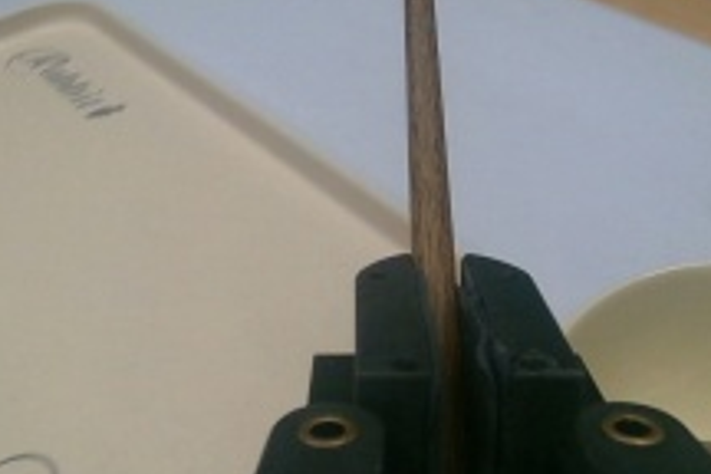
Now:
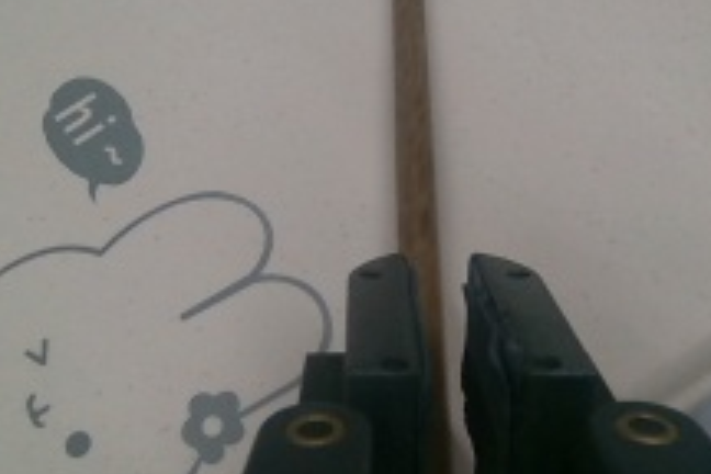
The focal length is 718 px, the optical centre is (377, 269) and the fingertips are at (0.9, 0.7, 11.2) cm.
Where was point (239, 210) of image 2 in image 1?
[38, 464]
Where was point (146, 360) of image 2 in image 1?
out of view
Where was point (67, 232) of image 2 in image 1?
out of view
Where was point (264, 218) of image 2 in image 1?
[54, 466]
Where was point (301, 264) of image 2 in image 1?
out of view
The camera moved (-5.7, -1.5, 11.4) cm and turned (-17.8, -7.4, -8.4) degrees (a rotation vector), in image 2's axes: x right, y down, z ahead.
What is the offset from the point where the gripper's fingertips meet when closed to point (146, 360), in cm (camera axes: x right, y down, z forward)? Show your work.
In image 1: out of view, so can't triangulate
Depth by eye: about 13.0 cm
Right of the camera = (x - centre x) * depth / focal length = (146 - 377) * 13.0 / 718 = -4.2 cm
Down from the camera = (y - centre y) * depth / focal length = (360 - 269) * 13.0 / 718 = 1.6 cm
From the fingertips = (right, down, depth) - fingertips = (-4.2, 1.6, 13.0) - (0.9, 0.7, 11.2) = (-5.1, 0.9, 1.8) cm
Is that point where the fingertips would close? no
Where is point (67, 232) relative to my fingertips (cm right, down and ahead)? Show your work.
In image 1: out of view, so can't triangulate
Depth by eye: about 14.4 cm
Right of the camera = (x - centre x) * depth / focal length = (67 - 377) * 14.4 / 718 = -6.2 cm
Down from the camera = (y - centre y) * depth / focal length = (232 - 269) * 14.4 / 718 = -0.7 cm
From the fingertips = (right, down, depth) - fingertips = (-6.2, -0.7, 14.4) - (0.9, 0.7, 11.2) = (-7.1, -1.4, 3.2) cm
Is that point where the fingertips would close? no
